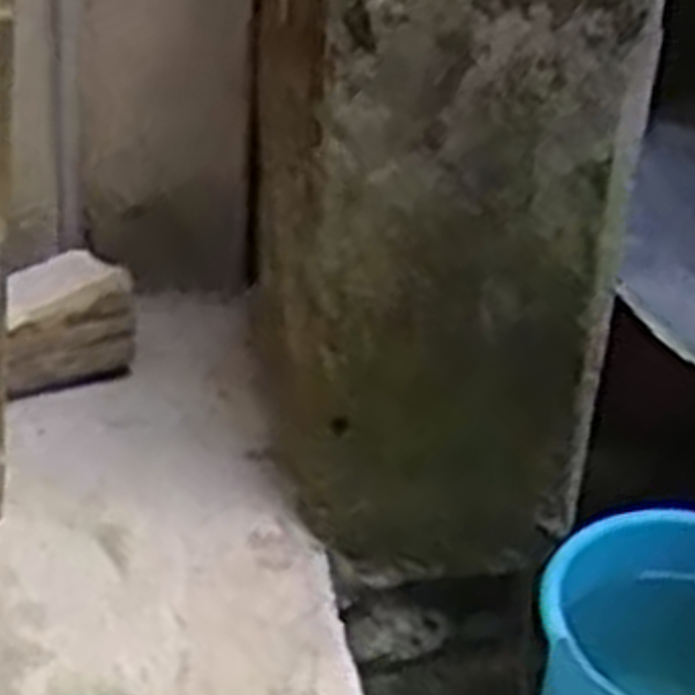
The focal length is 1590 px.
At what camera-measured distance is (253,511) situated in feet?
5.00

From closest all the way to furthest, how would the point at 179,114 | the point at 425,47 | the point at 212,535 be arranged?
1. the point at 425,47
2. the point at 212,535
3. the point at 179,114

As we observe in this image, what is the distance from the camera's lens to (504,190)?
4.586 feet

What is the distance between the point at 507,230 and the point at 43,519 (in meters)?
0.51

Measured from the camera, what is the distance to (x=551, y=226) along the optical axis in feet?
4.69

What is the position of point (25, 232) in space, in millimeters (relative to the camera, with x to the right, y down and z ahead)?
(-345, -123, 1694)

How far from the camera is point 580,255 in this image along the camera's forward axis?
4.800 ft

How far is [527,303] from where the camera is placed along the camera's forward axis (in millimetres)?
1467

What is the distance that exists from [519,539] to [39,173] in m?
0.63

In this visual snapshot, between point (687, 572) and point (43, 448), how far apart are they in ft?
2.09

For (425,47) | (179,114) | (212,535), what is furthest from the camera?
(179,114)

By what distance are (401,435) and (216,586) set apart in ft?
0.72

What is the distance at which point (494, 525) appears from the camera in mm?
1570

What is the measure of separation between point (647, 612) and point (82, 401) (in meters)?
0.60

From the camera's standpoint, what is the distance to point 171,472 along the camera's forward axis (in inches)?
61.88

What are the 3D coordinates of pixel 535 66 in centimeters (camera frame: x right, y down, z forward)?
(15.5, -23.2, 131.9)

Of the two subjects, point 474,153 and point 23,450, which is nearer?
point 474,153

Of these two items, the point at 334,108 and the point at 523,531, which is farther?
the point at 523,531

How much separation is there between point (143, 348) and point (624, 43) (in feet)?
2.14

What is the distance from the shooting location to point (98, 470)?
5.150ft

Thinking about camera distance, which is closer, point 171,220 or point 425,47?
point 425,47

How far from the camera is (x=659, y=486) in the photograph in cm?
162.3

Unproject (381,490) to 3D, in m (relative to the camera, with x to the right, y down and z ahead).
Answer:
(0.031, 0.135, 1.501)
